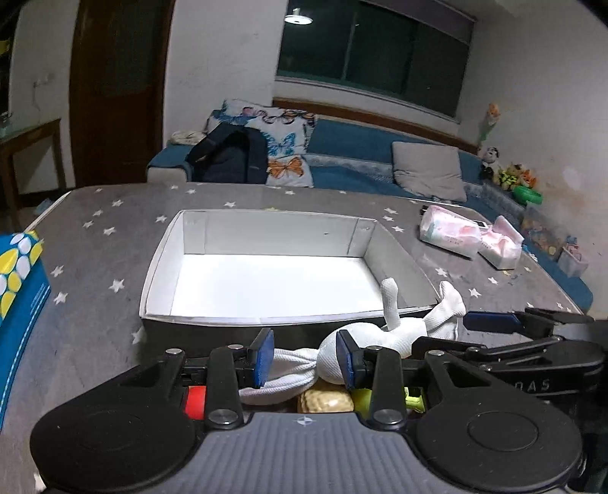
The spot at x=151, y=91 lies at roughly 160 cm from the camera.
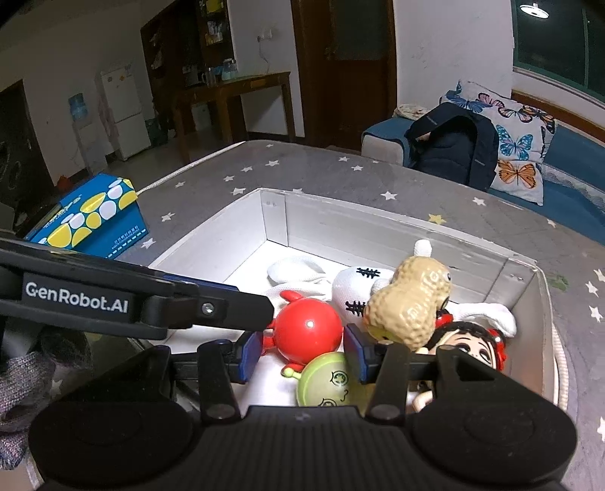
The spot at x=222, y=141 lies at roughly 307 cm from the camera.
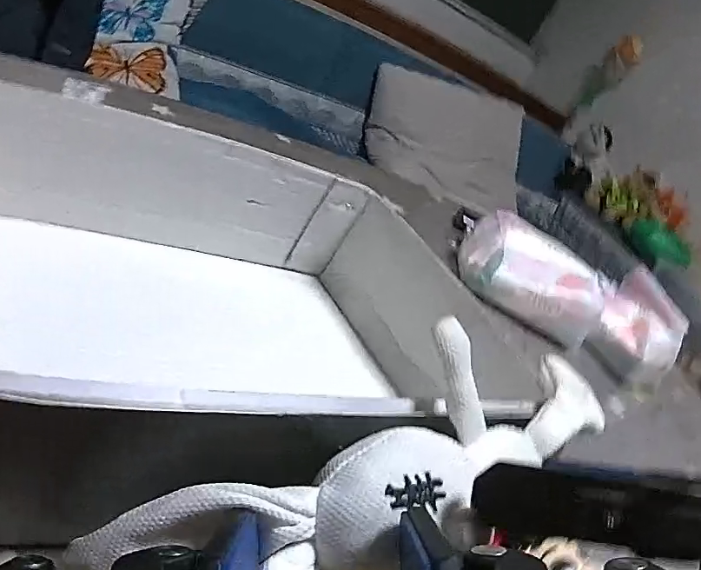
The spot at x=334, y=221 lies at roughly 40 cm from the camera.
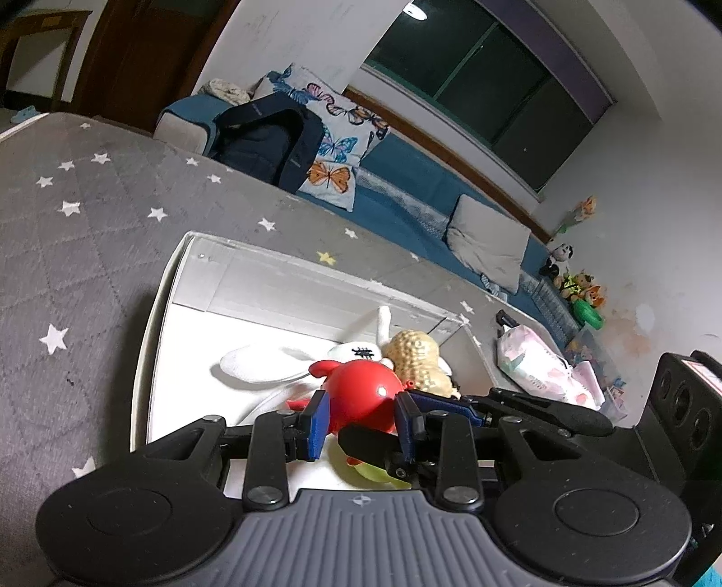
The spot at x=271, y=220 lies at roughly 40 cm from the camera.
